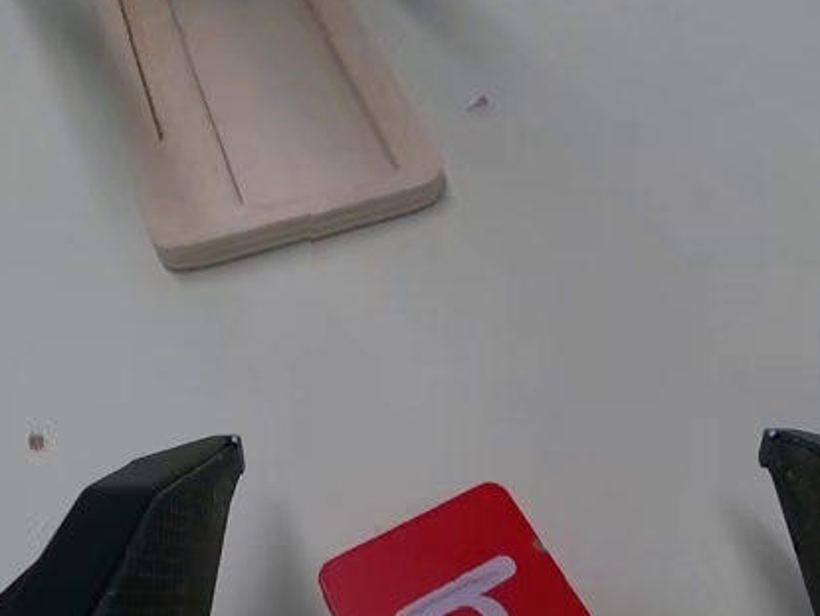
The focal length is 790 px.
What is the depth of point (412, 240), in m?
0.159
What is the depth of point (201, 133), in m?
0.165
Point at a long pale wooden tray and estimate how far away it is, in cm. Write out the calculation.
Pixel: (276, 133)
Endpoints: (127, 91), (363, 31)
Span in pixels = sqrt((363 - 127)^2 + (91 - 31)^2) = 244 px
Actual span: about 5.6 cm
Depth = focal length * actual span / span in pixels = 790 * 5.6 / 244 = 18.1 cm
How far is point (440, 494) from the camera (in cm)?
12.8
